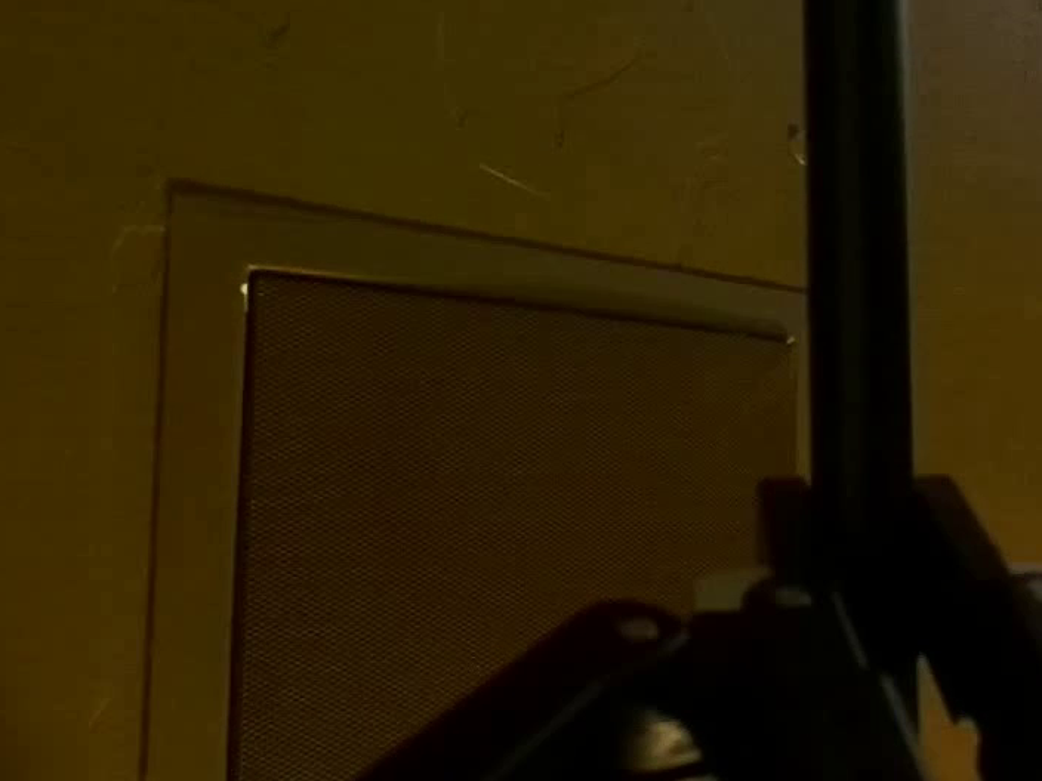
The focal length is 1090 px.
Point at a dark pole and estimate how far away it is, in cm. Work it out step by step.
Location: (865, 219)
Edge pixels: (808, 249), (906, 247)
Span in pixels = √((906 − 808)² + (249 − 247)²) = 98 px
True span ≈ 1.3 cm
Distance = focal length × true span / span in pixels = 1090 × 1.3 / 98 = 14.5 cm
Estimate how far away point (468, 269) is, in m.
0.365
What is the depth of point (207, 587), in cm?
31.5
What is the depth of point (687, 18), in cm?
41.8
